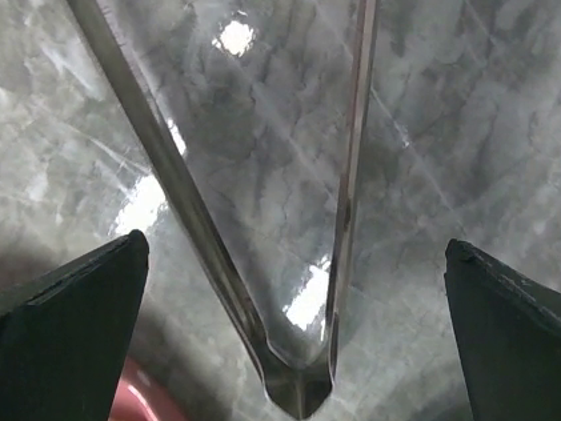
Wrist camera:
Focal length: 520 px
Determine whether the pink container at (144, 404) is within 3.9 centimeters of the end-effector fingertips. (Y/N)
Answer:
N.
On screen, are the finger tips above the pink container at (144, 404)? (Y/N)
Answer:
Y.
